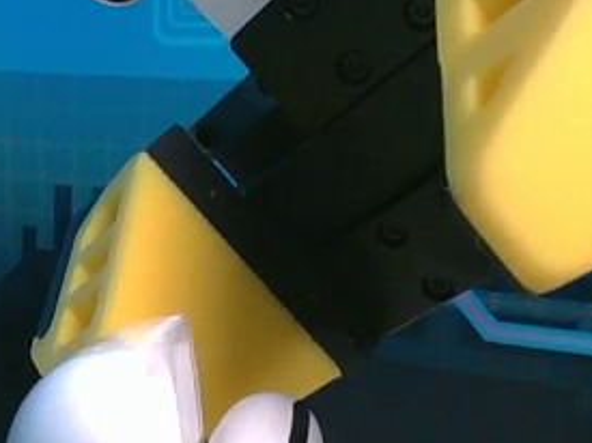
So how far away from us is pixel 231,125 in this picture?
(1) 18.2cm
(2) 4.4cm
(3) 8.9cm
(1)

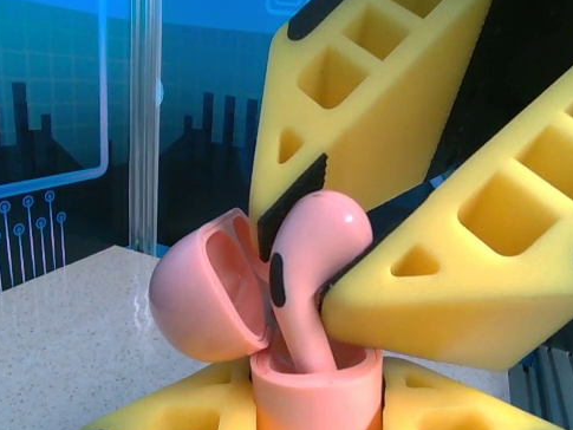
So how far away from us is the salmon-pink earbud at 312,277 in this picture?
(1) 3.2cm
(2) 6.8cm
(2)

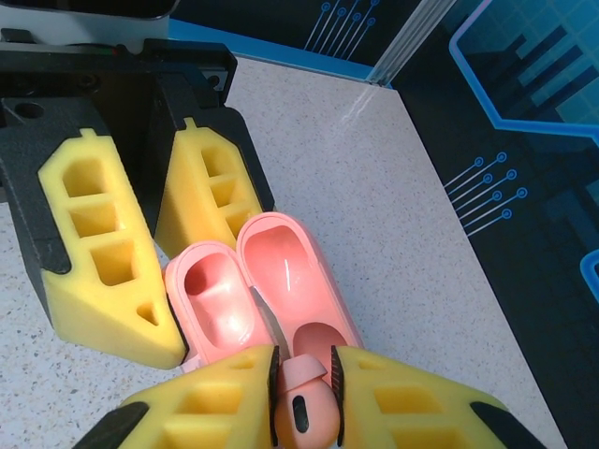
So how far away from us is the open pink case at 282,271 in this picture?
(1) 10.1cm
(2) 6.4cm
(1)

